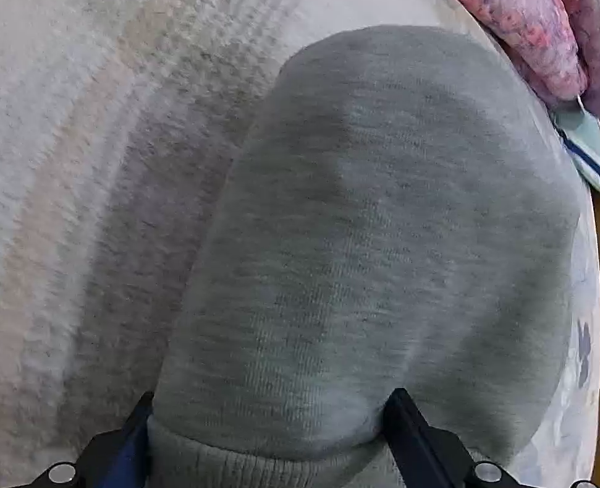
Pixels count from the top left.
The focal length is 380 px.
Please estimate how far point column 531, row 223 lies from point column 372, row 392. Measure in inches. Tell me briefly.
roughly 3.5 in
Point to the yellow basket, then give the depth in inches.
I can't spot any yellow basket.
